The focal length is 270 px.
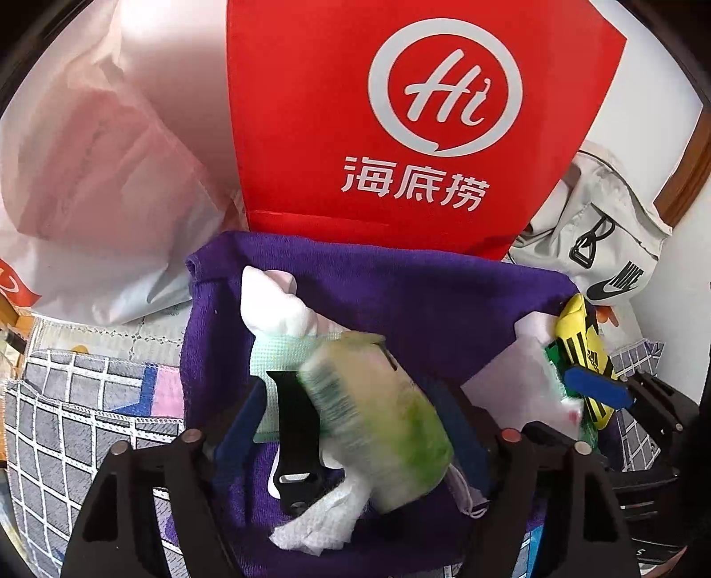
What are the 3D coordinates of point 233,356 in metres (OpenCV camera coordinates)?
(-0.070, 0.028, 0.151)

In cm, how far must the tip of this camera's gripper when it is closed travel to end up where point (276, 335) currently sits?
4.3

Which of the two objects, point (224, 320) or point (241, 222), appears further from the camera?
point (241, 222)

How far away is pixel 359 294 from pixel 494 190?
12.5cm

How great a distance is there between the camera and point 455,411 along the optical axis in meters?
0.089

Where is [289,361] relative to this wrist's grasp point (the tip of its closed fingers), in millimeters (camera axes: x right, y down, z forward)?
(-30, -9, 1)

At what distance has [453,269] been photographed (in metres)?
0.205

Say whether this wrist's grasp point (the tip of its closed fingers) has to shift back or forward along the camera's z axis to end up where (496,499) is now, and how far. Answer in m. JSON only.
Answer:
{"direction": "back", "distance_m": 0.081}

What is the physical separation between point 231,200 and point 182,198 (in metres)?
0.056

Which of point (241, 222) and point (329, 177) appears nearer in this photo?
point (329, 177)

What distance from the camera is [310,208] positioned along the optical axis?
0.568 ft

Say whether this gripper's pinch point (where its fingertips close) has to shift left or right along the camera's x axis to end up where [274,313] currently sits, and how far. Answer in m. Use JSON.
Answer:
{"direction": "left", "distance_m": 0.038}

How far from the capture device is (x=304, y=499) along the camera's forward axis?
11.7 centimetres

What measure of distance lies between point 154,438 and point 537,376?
26.4 cm

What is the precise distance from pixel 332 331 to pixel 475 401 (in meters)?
0.105

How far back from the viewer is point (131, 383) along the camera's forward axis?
144 millimetres

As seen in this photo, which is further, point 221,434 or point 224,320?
point 224,320

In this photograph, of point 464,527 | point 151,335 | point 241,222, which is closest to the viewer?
point 464,527

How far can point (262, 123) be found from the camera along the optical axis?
4.60 inches

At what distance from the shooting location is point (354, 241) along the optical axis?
0.197 meters

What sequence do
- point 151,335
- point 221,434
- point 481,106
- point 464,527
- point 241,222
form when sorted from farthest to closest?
point 241,222 → point 151,335 → point 464,527 → point 481,106 → point 221,434

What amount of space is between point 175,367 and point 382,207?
18.0 centimetres

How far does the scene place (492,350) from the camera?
0.667 ft

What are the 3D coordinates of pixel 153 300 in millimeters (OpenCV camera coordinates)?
(-133, -6, 149)

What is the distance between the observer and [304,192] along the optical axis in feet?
0.530

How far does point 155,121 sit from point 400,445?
22.1 cm

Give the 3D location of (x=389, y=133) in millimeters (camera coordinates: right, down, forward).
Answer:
(21, -95, 124)
